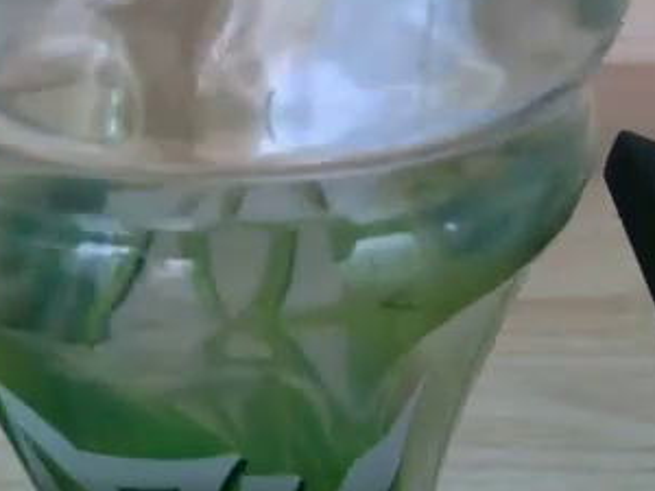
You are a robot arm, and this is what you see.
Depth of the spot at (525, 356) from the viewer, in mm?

roughly 256 mm

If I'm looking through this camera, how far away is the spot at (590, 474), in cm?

roughly 22.2 cm

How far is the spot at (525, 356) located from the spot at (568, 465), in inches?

roughly 1.7 in

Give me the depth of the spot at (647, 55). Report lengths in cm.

roughly 43.9 cm

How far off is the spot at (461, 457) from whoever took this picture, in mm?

roughly 225 mm

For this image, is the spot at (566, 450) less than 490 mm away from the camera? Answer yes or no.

yes

